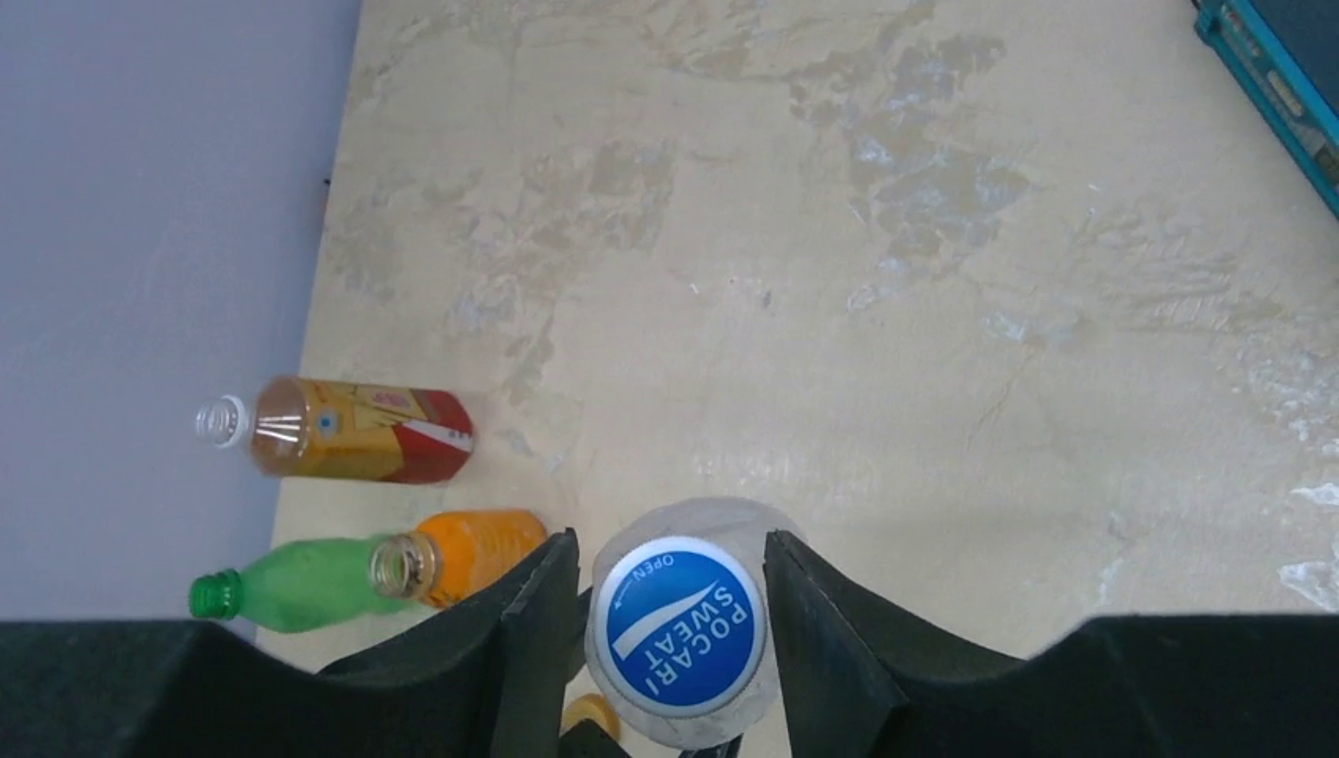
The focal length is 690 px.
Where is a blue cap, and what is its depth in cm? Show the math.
Pixel: (676, 615)
Edges: (630, 553), (728, 701)
Span in pixels = √((728 - 630)² + (701 - 553)²) = 178 px
Physical span ≈ 3.1 cm
Depth = focal length × physical span / span in pixels = 690 × 3.1 / 178 = 12.0 cm
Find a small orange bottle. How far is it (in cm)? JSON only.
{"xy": [439, 561], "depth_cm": 41.1}
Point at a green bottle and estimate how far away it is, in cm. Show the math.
Pixel: (299, 591)
Edges: (289, 543), (307, 629)
Span in pixels = √((307 - 289)² + (629 - 543)²) = 88 px
Physical span ≈ 6.1 cm
Depth = focal length × physical span / span in pixels = 690 × 6.1 / 88 = 47.8 cm
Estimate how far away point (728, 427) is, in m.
0.436
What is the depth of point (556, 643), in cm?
11.5
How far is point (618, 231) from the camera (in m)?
0.497
